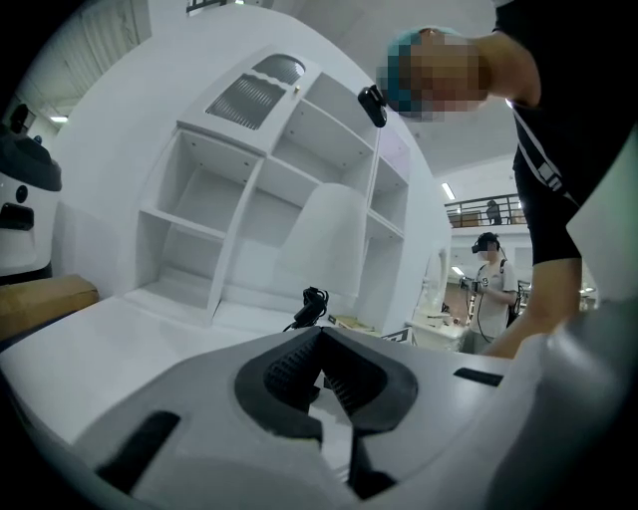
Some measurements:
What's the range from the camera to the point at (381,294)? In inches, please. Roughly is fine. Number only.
29
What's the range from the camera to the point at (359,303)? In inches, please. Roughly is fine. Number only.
33
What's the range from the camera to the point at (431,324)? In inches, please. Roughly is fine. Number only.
42
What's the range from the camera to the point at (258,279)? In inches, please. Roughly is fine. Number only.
24
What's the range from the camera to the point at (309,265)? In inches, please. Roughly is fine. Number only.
8
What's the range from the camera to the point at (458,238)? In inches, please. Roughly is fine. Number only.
116
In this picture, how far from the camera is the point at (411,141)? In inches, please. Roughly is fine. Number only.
47
